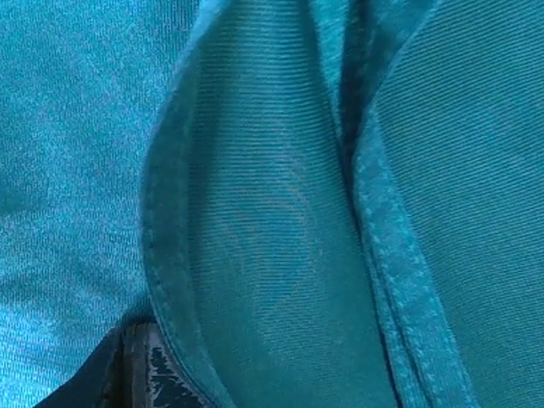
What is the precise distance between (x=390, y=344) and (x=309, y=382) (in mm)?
19

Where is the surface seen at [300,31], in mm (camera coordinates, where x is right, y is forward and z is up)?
(5, 117, 32)

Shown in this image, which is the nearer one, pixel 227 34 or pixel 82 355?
pixel 227 34

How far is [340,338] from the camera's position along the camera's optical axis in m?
0.129

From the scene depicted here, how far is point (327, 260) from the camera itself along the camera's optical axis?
126mm

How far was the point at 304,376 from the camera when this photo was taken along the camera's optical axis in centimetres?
12.8

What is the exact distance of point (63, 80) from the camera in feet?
0.417

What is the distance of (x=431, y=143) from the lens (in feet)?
0.402

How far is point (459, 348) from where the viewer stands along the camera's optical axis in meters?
0.131

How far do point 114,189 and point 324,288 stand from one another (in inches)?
1.97

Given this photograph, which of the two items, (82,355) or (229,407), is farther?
(82,355)

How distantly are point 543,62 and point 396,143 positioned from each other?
29 millimetres

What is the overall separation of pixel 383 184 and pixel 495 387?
1.94 inches

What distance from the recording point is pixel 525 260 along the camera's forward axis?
0.127m

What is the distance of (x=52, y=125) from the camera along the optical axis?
0.129m

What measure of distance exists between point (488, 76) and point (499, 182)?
2.0 cm

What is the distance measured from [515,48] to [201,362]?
8.3 cm

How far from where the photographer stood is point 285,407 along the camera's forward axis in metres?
0.128

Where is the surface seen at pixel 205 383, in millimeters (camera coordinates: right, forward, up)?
(-13, 119, -36)

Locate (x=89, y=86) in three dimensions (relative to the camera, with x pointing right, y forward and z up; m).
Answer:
(-0.040, 0.127, 0.025)
